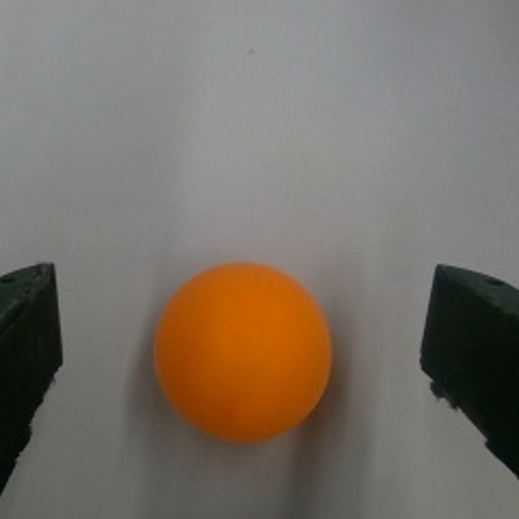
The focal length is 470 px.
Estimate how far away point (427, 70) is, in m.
0.145
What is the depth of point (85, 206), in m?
0.149
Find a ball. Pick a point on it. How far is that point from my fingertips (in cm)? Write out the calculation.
Where the fingertips would meet: pixel (241, 290), depth ~ 11.4 cm
Ball: pixel (241, 353), depth ~ 9.5 cm
Forward = object depth - fingertip depth = 9.5 - 11.4 = -1.9 cm
Right of the fingertips ~ -0.2 cm
Down from the fingertips ~ 1.1 cm
Straight-line distance = sqrt(forward**2 + right**2 + down**2) = sqrt((-1.9)**2 + (-0.2)**2 + 1.1**2) = 2.2 cm
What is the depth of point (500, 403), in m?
0.077
